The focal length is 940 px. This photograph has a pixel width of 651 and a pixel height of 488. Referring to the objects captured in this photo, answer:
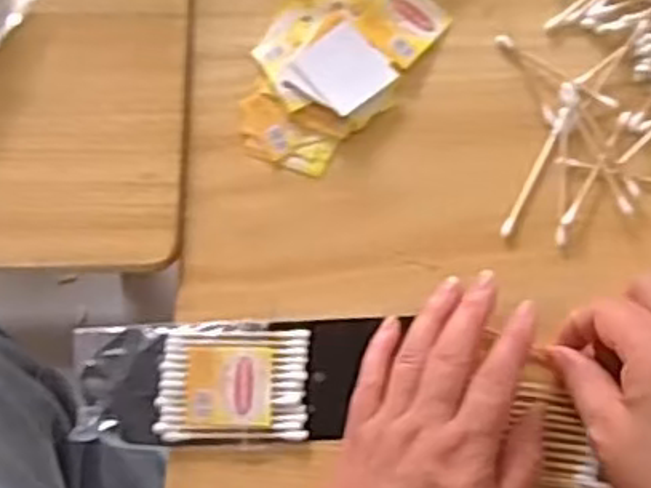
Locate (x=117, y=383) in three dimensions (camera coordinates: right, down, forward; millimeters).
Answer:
(-105, 71, 476)

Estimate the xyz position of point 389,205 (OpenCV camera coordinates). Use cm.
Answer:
(3.4, -2.0, 49.3)

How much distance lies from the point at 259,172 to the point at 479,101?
4.87 inches

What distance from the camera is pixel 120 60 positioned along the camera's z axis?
1.669 feet

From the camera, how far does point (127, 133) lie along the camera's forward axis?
50.1 cm

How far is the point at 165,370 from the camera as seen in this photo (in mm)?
475

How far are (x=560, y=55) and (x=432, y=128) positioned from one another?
0.081 m

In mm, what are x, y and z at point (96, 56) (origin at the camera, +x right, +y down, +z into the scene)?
(-123, -101, 508)

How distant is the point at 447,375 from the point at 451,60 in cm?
17.8

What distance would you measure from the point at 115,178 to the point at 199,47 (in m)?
0.085

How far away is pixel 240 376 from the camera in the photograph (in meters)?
0.472

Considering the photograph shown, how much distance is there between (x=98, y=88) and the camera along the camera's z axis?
0.504m

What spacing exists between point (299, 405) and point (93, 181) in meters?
0.161

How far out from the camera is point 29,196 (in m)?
0.499

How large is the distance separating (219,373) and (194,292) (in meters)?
0.044

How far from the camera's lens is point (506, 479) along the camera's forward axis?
0.430 m

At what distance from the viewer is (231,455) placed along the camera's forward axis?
467 mm

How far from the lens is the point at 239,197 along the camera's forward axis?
49.9cm
